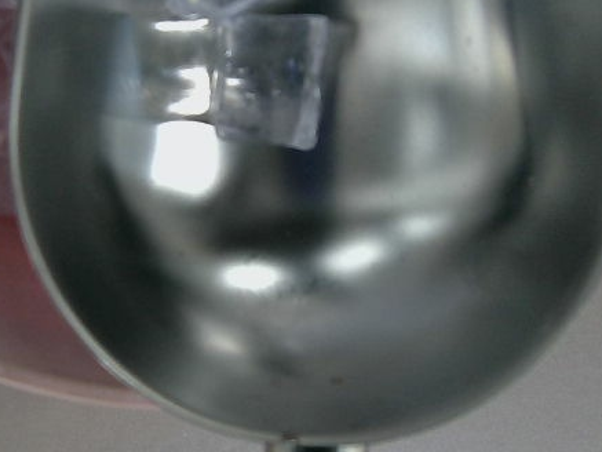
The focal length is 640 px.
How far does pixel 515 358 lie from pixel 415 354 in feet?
0.054

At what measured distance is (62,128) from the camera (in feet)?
0.378

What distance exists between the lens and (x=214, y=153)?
0.125 m

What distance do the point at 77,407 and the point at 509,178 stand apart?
0.165 meters

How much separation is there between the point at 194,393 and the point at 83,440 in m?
0.140

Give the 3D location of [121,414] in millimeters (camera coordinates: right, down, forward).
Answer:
(-63, 66, 220)

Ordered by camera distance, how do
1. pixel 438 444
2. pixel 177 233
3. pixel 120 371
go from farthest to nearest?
pixel 438 444
pixel 177 233
pixel 120 371

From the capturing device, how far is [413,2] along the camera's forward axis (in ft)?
0.409

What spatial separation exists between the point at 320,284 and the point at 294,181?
2.1 cm

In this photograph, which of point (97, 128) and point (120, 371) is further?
point (97, 128)

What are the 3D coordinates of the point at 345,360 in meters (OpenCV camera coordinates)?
(0.007, 0.023, 0.110)

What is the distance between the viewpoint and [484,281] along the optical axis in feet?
0.382

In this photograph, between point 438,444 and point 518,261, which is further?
point 438,444

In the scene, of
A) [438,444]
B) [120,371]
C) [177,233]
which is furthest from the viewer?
[438,444]

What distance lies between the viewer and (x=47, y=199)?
11.0cm

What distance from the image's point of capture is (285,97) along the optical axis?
125 millimetres

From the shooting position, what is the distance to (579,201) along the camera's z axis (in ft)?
0.379

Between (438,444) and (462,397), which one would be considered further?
(438,444)

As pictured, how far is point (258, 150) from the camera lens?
4.94 inches

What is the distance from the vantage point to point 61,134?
11.5cm

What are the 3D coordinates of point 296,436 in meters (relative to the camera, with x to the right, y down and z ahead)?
(-0.001, 0.032, 0.098)

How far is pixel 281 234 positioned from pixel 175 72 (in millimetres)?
39

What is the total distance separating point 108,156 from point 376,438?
70 mm
